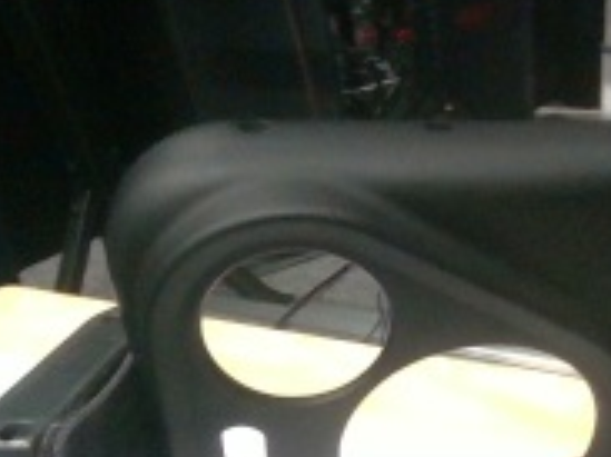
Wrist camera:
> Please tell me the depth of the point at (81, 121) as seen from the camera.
around 1.518 meters
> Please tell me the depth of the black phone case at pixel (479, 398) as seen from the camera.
around 0.445 meters
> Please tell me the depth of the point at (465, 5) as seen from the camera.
around 1.707 meters
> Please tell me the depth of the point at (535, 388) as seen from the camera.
around 0.441 meters
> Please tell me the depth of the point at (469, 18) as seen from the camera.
around 1.718 meters
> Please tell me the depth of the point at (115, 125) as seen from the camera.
around 1.589 meters
